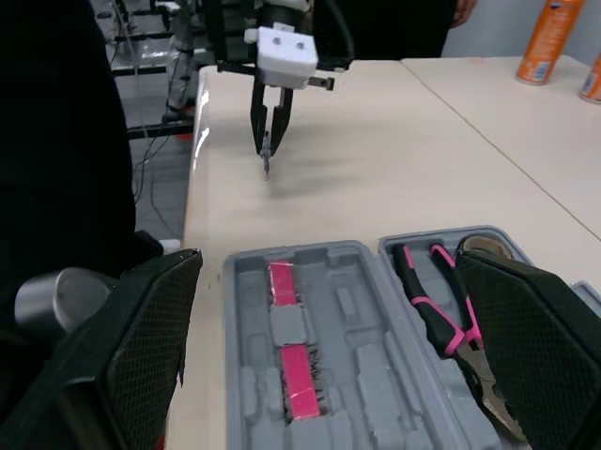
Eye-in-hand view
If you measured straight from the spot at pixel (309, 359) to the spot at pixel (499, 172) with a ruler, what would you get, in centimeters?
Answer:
Roughly 32.8 centimeters in a straight line.
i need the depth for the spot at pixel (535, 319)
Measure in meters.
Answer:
0.069 meters.
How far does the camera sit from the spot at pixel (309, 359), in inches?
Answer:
Depth: 9.3 inches.
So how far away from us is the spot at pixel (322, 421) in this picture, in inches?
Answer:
Around 8.2 inches.
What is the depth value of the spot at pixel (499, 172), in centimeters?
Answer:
About 42.8 centimeters.
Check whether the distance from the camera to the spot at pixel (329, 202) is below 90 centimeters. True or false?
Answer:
true
